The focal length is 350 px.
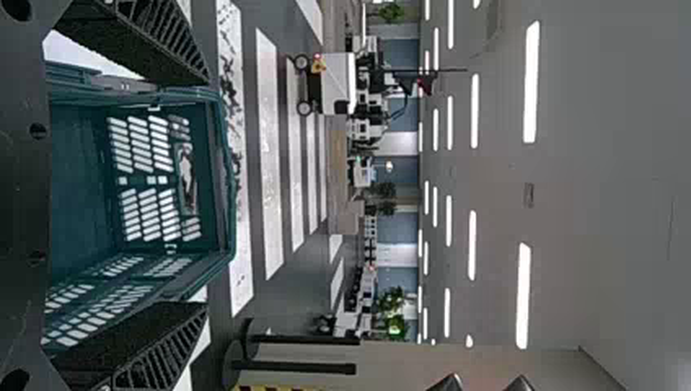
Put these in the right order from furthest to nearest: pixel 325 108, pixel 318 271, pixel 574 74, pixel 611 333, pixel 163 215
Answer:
1. pixel 318 271
2. pixel 325 108
3. pixel 574 74
4. pixel 611 333
5. pixel 163 215

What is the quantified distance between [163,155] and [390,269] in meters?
14.324

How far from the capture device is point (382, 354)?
113.92 inches

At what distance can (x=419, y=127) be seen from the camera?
1345.3 cm

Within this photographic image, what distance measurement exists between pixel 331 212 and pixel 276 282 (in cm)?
331.9

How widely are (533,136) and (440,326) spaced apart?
7082mm

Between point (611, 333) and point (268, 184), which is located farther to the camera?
point (268, 184)

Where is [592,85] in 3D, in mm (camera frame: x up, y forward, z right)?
(850, 2743, 1933)

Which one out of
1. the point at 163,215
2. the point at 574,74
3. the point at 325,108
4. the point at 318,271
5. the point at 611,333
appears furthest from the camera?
the point at 318,271

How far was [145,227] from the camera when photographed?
442 mm

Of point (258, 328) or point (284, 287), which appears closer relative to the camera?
point (258, 328)

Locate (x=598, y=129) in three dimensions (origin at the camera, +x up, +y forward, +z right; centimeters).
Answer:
(48.9, 266.0, 192.3)

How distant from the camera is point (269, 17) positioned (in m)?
3.363

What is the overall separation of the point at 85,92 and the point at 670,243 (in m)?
2.692

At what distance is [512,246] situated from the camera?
4470mm

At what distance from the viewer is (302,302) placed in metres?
4.676

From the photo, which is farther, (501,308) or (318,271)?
(318,271)

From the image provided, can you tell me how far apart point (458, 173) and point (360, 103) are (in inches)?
122.63

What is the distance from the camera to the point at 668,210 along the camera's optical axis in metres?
2.003

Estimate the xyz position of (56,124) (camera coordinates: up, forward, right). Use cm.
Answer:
(7.4, 37.3, -30.9)

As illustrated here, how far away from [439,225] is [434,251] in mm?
1222

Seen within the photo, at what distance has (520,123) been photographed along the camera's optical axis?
420.7cm

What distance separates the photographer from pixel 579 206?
9.592ft
